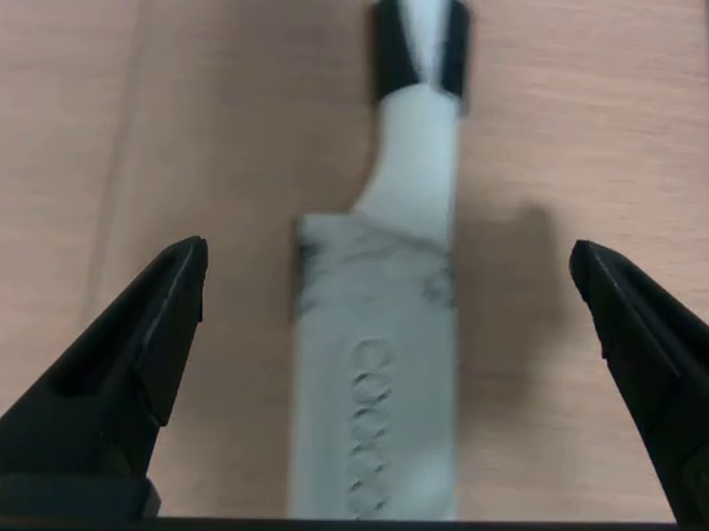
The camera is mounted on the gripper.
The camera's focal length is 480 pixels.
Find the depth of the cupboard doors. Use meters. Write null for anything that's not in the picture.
null
What's the camera's distance to point 115,111 in meters?
Point 115,111 sits about 0.167 metres away.
Give me the depth of point 405,230. Use meters.
Maybe 0.146 metres.
Point to a white knife. Write null for anything that's not in the picture.
381,384
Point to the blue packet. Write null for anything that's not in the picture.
null
